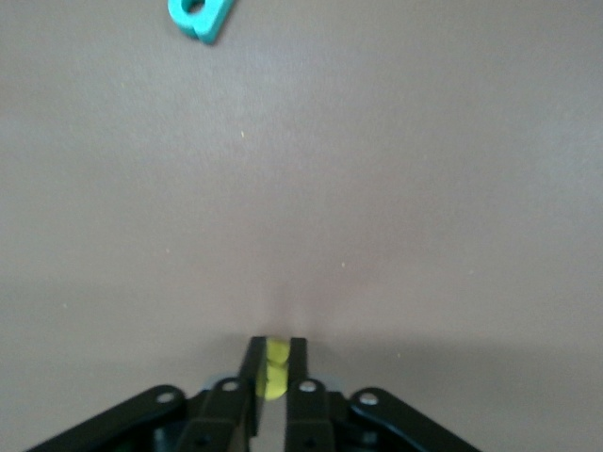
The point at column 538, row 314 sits 16.8 cm from the camera.
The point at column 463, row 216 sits 17.0 cm from the camera.
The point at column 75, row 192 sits 18.0 cm from the camera.
